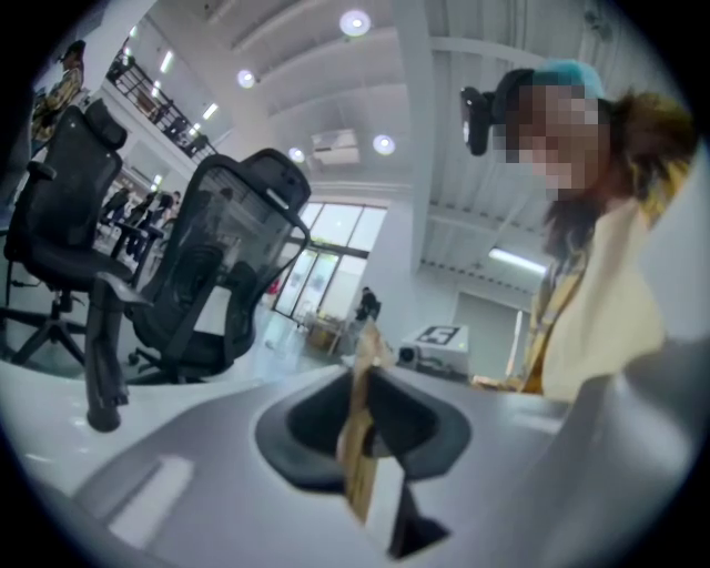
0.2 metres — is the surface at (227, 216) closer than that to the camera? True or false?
False.
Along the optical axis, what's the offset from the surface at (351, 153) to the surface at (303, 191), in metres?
-3.56
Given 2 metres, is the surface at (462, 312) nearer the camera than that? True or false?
False.
